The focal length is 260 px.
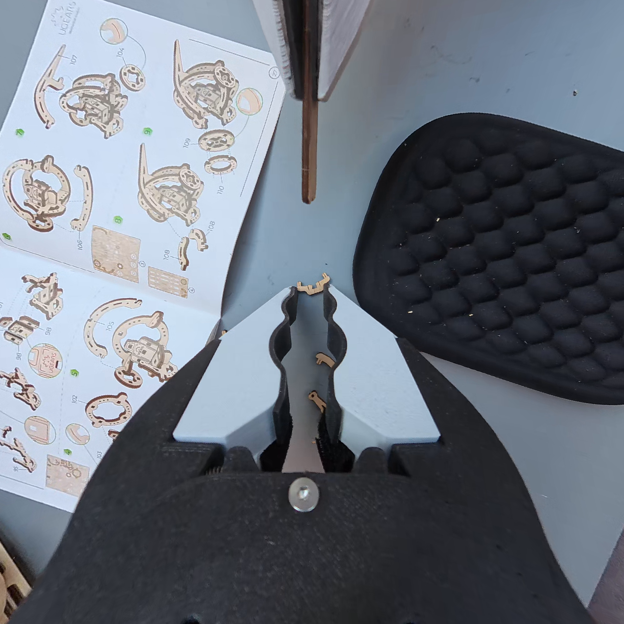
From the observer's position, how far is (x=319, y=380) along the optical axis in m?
0.159

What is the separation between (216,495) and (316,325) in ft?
0.367

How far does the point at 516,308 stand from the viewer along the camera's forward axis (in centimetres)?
13.5

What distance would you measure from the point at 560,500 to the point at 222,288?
0.239 meters

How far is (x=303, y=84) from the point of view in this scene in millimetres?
77

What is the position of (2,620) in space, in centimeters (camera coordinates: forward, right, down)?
(15.4, -18.2, 18.1)

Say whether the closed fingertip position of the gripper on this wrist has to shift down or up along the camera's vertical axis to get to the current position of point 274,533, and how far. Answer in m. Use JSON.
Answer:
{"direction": "down", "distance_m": 0.053}

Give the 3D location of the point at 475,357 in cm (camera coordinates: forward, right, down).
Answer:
(13.8, 8.6, 2.4)

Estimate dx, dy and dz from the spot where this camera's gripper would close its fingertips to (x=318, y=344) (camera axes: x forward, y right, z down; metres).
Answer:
(0.005, 0.005, 0.034)

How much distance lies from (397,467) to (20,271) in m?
0.219

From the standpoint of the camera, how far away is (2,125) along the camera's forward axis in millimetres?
152

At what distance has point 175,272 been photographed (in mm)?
149

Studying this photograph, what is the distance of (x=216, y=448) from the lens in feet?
0.206

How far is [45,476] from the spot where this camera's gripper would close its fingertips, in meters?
0.205

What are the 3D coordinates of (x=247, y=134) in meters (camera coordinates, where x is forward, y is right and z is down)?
(0.147, -0.036, -0.100)

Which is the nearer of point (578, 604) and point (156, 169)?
point (578, 604)

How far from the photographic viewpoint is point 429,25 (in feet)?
0.464

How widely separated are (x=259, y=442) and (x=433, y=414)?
4.7 cm

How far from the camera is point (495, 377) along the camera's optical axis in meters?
0.155

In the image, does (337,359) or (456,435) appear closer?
(456,435)

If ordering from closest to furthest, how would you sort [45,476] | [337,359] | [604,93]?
1. [337,359]
2. [604,93]
3. [45,476]

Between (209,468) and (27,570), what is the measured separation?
0.802 feet

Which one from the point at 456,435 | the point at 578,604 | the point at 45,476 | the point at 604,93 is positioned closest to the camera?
the point at 578,604

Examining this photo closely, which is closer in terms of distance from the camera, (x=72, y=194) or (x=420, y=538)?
(x=420, y=538)

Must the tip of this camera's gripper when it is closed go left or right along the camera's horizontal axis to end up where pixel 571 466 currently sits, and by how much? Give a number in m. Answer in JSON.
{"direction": "right", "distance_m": 0.156}

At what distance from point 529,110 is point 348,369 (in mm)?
178

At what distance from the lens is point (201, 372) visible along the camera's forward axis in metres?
0.082
